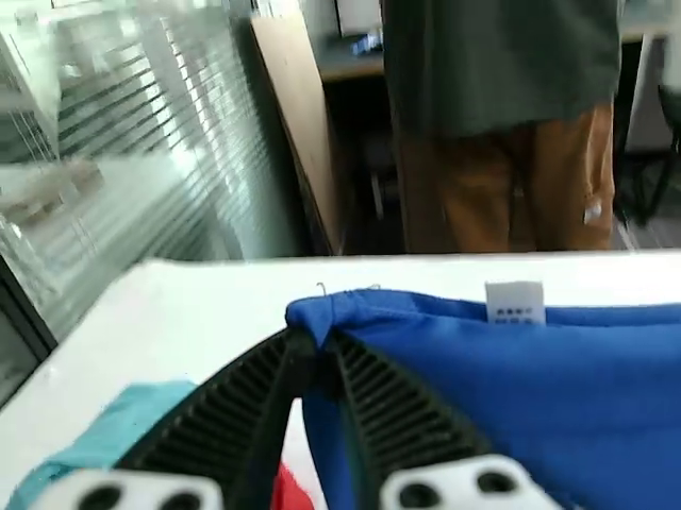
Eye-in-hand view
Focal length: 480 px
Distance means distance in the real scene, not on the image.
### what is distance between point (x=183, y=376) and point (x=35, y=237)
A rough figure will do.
37 cm.

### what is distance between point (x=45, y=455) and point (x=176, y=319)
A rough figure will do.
20 cm.

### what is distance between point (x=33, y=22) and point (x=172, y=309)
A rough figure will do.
50 cm.

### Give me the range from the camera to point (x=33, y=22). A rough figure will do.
73 cm.

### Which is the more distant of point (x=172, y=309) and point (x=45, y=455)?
Point (x=172, y=309).

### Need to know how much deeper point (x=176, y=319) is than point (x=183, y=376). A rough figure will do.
8 cm.

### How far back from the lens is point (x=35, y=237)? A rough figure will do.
72 cm.

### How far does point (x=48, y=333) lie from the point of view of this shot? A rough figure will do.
69 cm.

